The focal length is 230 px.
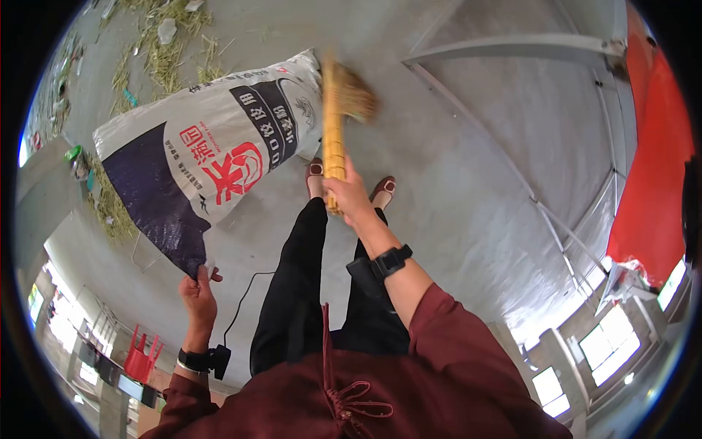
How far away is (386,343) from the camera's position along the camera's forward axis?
443 millimetres

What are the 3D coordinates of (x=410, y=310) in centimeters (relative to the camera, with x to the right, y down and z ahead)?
(8.1, 15.1, 32.1)

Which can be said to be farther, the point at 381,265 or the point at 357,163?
the point at 357,163

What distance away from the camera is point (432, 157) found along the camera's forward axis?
3.223ft

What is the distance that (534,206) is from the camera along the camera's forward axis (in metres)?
1.223

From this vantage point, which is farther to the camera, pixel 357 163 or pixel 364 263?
pixel 357 163

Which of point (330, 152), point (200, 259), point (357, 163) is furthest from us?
point (357, 163)

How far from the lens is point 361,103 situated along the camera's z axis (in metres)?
0.777

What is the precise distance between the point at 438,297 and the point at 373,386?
7.12 inches

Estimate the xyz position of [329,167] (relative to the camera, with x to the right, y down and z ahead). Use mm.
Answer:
(-55, -87, 424)

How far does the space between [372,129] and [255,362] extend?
2.883 ft

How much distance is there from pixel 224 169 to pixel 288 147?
7.79 inches

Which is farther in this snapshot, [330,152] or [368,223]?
[330,152]

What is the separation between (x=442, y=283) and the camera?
1.472 m

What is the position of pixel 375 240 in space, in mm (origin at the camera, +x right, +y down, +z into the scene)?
(28, 45, 366)

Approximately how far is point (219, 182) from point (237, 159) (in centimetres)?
6.5

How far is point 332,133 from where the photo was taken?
18.22 inches

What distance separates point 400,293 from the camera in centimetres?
33.4

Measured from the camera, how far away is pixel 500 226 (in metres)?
1.301

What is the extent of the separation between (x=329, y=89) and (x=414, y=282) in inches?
22.14

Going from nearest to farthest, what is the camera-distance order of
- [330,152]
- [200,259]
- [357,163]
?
[200,259] → [330,152] → [357,163]

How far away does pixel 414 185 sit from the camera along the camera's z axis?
41.26 inches

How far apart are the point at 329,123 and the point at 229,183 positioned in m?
0.258
